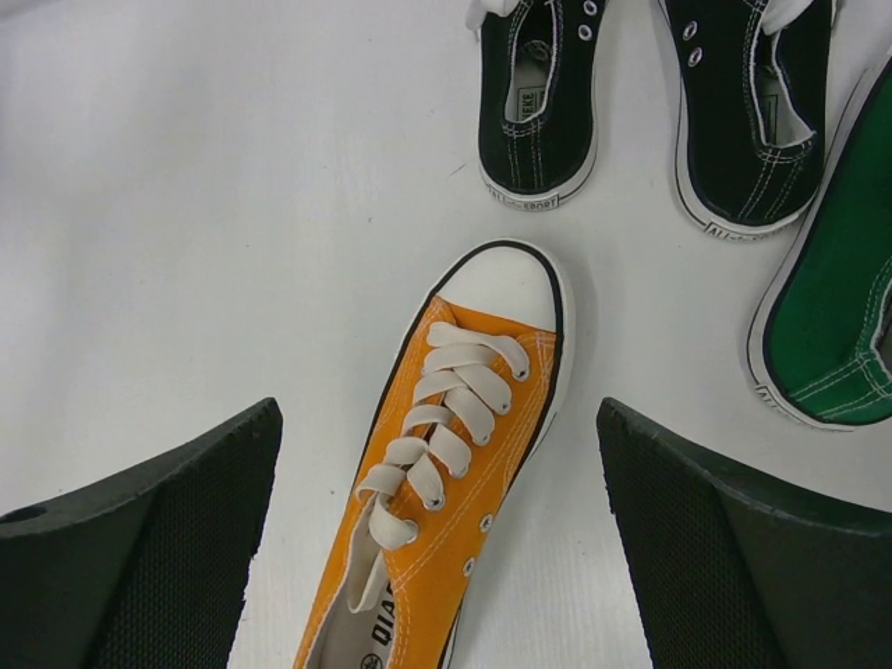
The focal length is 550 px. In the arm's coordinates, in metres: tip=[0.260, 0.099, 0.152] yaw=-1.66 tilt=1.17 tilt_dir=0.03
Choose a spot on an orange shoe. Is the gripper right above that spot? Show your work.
Orange shoe: pixel (478, 379)
Going straight down, the gripper lands at: (496, 442)
Gap right in the picture ≈ -0.005 m
Gap up in the picture ≈ 0.028 m
Picture right, in the arm's axes = (cos(yaw), sin(yaw)) = (cos(-1.66), sin(-1.66)) = (-0.089, -0.996)
Picture up, in the arm's axes = (-sin(yaw), cos(yaw)) = (0.996, -0.089)
Move = gap right × picture right + gap up × picture up = -0.005 × (-0.089, -0.996) + 0.028 × (0.996, -0.089) = (0.028, 0.002) m
Target = tip + move = (0.260, 0.099) + (0.028, 0.002) = (0.288, 0.101) m
Length of the move = √(0.028² + 0.002²) = 0.028 m
Lined up (within 0.02 m)? 0.028 ≥ 0.02, so no
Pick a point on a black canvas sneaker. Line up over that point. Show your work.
Black canvas sneaker: pixel (537, 98)
Going straight down, the gripper lands at: (496, 442)
Gap right in the picture ≈ 0.028 m
Gap up in the picture ≈ 0.160 m
Picture right, in the arm's axes = (cos(yaw), sin(yaw)) = (cos(-1.66), sin(-1.66)) = (-0.089, -0.996)
Picture up, in the arm's axes = (-sin(yaw), cos(yaw)) = (0.996, -0.089)
Move = gap right × picture right + gap up × picture up = 0.028 × (-0.089, -0.996) + 0.160 × (0.996, -0.089) = (0.157, -0.042) m
Target = tip + move = (0.260, 0.099) + (0.157, -0.042) = (0.417, 0.057) m
Length of the move = √(0.157² + (-0.042)²) = 0.163 m
Lined up already (within 0.02 m)? 0.163 ≥ 0.02, so no
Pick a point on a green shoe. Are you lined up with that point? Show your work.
Green shoe: pixel (818, 349)
Going straight down, the gripper lands at: (496, 442)
Gap right in the picture ≈ 0.128 m
Gap up in the picture ≈ 0.032 m
Picture right, in the arm's axes = (cos(yaw), sin(yaw)) = (cos(-1.66), sin(-1.66)) = (-0.089, -0.996)
Picture up, in the arm's axes = (-sin(yaw), cos(yaw)) = (0.996, -0.089)
Move = gap right × picture right + gap up × picture up = 0.128 × (-0.089, -0.996) + 0.032 × (0.996, -0.089) = (0.020, -0.130) m
Target = tip + move = (0.260, 0.099) + (0.020, -0.130) = (0.280, -0.031) m
Length of the move = √(0.020² + (-0.130)²) = 0.132 m
Lined up (within 0.02 m)? 0.132 ≥ 0.02, so no
